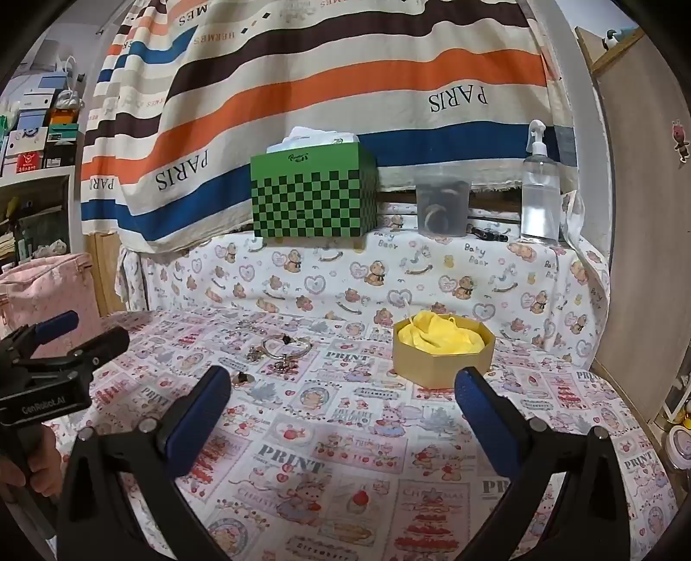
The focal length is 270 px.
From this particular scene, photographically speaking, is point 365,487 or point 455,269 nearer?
point 365,487

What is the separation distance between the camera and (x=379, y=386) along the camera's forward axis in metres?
0.259

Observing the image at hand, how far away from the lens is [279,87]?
371 mm

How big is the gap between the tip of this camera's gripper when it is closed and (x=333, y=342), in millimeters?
230

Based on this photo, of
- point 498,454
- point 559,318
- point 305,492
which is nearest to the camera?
point 498,454

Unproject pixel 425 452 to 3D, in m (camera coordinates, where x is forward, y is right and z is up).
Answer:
(0.173, 0.064, -0.127)

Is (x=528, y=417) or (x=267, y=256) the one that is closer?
(x=528, y=417)

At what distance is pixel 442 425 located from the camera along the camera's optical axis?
199 millimetres

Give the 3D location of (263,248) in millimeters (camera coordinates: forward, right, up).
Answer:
(422, -133, 70)

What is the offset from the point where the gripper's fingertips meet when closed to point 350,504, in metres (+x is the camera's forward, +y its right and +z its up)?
(0.005, 0.004, -0.106)

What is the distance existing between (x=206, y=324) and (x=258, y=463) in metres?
0.303

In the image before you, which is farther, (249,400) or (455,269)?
(455,269)

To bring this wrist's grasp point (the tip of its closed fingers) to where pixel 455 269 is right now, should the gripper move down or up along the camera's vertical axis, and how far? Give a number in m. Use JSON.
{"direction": "up", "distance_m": 0.067}

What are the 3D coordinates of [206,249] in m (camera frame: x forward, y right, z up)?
(0.458, -0.266, 0.080)

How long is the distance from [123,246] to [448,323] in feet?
2.714

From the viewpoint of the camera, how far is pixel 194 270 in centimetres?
47.8

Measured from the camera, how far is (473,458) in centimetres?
15.9

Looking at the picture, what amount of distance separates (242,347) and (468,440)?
29.0cm

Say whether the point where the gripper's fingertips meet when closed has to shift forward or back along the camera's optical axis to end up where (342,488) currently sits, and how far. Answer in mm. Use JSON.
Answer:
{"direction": "forward", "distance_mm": 18}

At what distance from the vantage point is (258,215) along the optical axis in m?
0.384

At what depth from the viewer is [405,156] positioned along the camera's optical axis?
15.95 inches

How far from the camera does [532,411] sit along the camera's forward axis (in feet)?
0.633

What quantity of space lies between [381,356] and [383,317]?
92 millimetres

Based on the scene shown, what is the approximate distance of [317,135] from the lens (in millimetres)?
364

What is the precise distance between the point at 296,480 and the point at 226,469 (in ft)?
0.183

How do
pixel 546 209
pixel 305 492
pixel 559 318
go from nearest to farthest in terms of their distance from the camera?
1. pixel 305 492
2. pixel 559 318
3. pixel 546 209

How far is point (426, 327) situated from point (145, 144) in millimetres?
659
